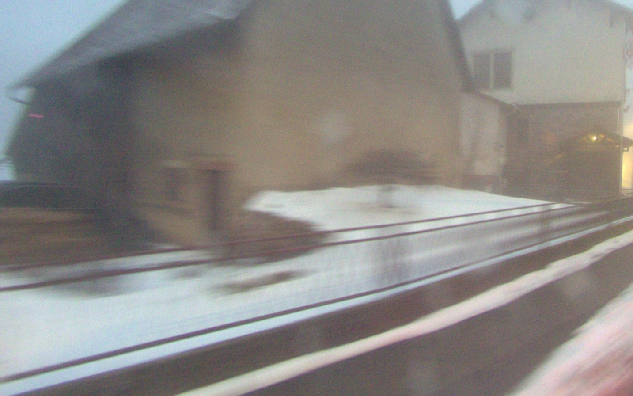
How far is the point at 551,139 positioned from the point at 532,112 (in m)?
1.64

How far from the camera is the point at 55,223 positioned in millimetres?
5561

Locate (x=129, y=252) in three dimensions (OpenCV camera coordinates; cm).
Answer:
(-385, 106, 952)

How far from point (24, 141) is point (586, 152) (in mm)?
23508

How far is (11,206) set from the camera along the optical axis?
5252mm

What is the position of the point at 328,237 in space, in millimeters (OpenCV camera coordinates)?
(200, 579, 6671)

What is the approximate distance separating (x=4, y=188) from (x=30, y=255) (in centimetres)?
81

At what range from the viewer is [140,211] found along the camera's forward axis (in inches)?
445

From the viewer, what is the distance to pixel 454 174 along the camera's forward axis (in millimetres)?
13116

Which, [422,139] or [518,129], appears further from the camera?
[518,129]

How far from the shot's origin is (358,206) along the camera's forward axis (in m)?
7.84

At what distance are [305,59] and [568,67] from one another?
23850mm

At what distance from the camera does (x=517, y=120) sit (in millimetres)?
22350

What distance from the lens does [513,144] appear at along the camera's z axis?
22.5 meters

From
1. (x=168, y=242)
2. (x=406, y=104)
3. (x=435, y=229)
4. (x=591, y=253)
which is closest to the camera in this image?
(x=435, y=229)

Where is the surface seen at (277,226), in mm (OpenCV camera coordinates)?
(-550, 399, 6418)

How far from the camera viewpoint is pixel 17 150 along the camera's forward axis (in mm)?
19200

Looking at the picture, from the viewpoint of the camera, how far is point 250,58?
226 centimetres

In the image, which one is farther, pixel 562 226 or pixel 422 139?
pixel 422 139

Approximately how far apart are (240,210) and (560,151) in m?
19.2

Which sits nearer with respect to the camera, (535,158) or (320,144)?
(320,144)

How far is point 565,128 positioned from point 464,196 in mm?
14754

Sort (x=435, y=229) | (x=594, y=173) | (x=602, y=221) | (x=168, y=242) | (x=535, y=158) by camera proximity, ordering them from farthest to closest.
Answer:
(x=535, y=158), (x=594, y=173), (x=168, y=242), (x=602, y=221), (x=435, y=229)
